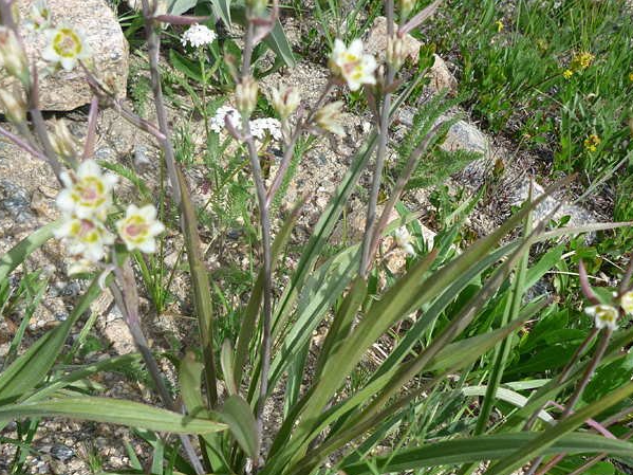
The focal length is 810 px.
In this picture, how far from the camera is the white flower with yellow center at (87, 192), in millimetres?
245 millimetres

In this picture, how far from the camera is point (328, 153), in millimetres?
639 millimetres

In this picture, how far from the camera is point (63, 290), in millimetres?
493 millimetres

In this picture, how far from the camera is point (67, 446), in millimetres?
429 millimetres

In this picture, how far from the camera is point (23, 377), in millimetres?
356 millimetres

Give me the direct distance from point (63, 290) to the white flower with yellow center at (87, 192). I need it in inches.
10.4 inches

